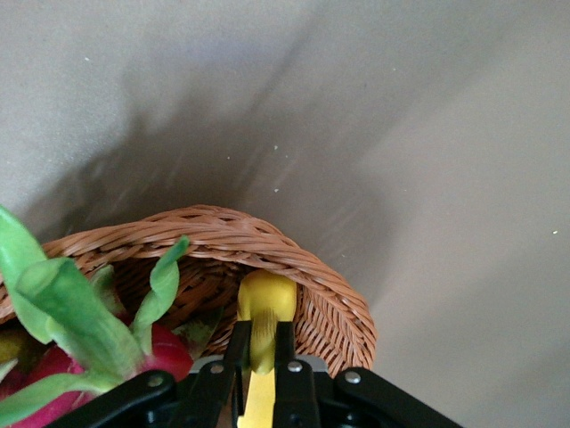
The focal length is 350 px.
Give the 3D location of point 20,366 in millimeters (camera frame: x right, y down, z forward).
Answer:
(-151, 85, 193)

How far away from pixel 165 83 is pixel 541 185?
10.43 inches

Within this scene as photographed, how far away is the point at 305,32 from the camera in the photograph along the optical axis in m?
0.173

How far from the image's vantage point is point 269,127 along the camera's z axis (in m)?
0.197

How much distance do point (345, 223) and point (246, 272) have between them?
0.252 ft

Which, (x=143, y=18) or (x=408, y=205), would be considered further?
(x=408, y=205)

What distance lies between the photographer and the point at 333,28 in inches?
6.83

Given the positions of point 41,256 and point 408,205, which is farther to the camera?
point 408,205

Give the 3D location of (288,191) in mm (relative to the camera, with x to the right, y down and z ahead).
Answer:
(1, -16, 222)

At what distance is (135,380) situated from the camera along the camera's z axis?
110 mm

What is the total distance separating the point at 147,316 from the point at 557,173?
28.5cm

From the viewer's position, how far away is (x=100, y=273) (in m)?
0.170

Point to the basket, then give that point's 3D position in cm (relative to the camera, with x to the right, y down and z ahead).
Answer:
[223,234], at (-2.9, 0.8, 15.6)

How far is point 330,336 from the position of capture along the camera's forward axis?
0.253 metres

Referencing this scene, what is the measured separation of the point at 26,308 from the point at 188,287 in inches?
4.59

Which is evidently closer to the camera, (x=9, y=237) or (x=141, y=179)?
(x=9, y=237)

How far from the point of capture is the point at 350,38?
17.7 cm

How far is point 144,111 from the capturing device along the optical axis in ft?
0.599
